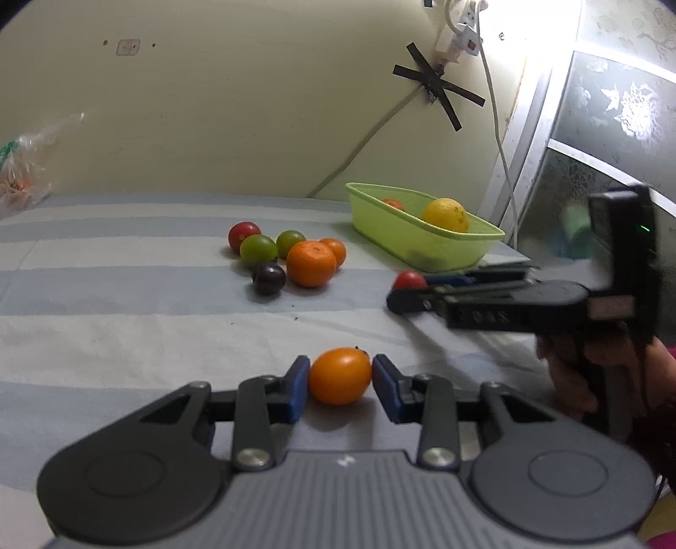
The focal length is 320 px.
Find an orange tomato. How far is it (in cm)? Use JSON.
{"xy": [341, 374], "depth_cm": 14.5}
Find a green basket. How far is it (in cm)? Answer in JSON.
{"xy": [430, 248], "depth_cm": 31.2}
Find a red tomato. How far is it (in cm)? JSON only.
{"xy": [243, 229], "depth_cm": 26.1}
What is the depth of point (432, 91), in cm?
48.3
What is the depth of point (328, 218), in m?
0.424
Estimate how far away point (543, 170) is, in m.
0.595
